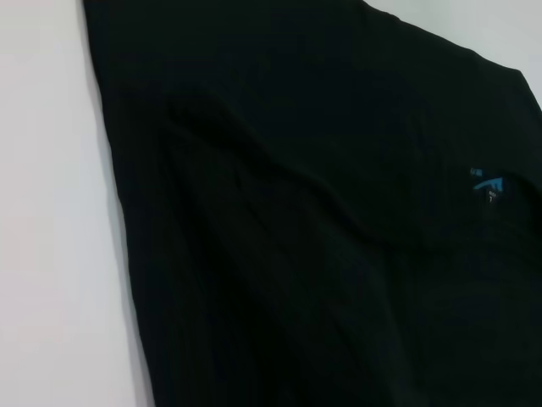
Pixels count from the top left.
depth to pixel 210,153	0.246 m.
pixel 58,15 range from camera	0.247 m.
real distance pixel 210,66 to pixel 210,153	0.063 m.
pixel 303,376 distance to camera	0.218 m.
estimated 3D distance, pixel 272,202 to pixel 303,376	0.085 m.
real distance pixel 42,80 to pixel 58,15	0.044 m.
